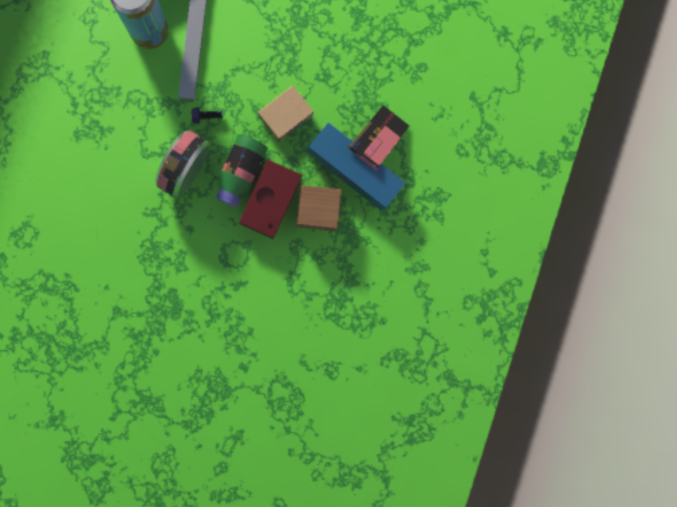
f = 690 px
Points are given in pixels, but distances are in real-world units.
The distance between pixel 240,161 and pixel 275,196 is 64 mm.
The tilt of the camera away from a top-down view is 6 deg.
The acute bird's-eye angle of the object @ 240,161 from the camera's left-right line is 66 deg.
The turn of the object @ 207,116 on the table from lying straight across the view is 2 deg.
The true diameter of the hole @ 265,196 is 25 mm.
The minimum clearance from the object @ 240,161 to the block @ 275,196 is 6 mm.
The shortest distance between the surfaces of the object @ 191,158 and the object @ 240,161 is 26 mm.
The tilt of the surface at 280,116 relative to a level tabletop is 0 deg.
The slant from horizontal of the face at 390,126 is 31 deg.
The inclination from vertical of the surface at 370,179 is 90 deg.
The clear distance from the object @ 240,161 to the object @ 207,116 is 34 mm.
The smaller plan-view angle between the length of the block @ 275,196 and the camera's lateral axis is 66 deg.
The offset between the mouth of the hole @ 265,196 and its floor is 7 mm.
